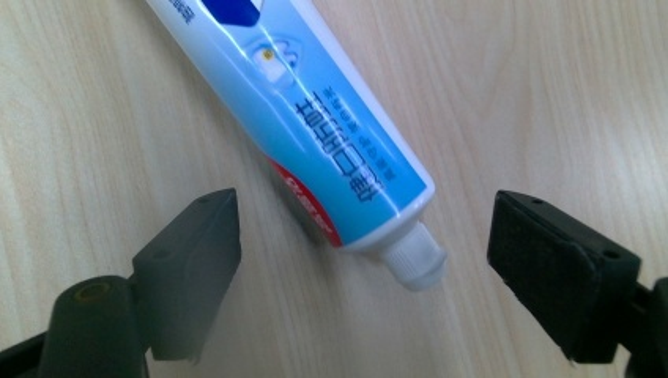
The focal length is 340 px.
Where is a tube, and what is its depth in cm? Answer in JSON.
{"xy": [315, 125], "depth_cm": 9.3}
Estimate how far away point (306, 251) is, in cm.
12.5
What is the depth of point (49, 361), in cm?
4.7
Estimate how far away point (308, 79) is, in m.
0.09
